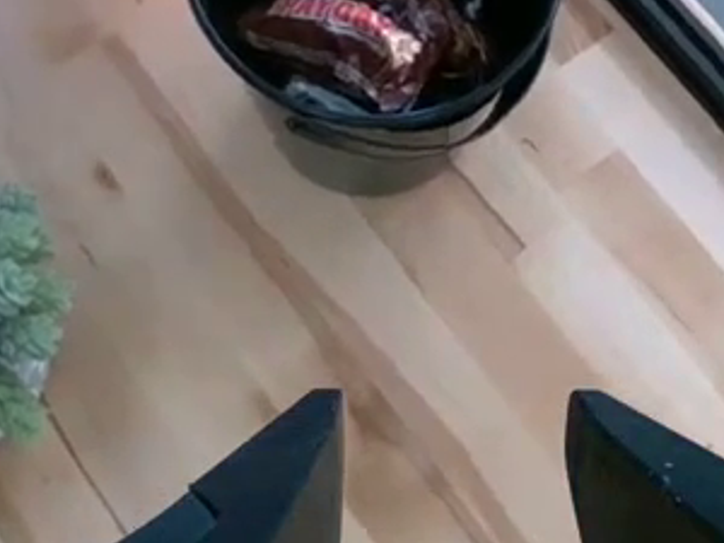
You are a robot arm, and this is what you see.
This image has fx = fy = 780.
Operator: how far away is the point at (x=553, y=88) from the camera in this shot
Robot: Around 16.3 inches.
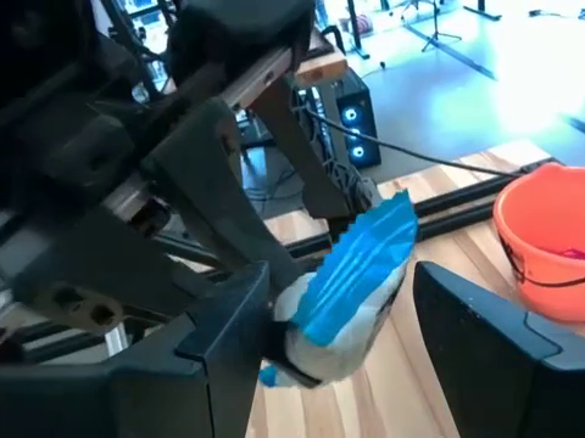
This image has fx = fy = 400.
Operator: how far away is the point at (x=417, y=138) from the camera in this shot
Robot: Around 98.9 inches.
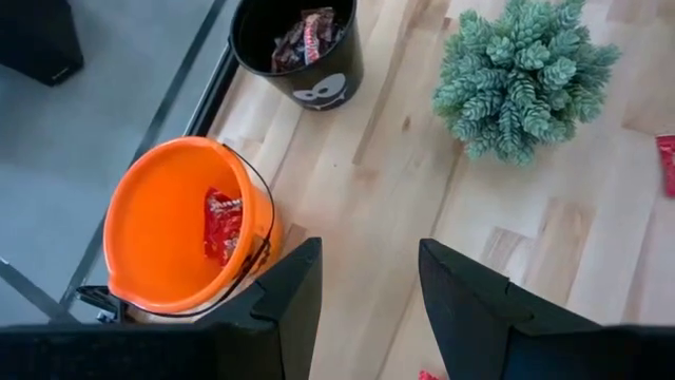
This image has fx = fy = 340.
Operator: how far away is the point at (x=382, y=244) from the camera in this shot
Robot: Around 15.5 inches.
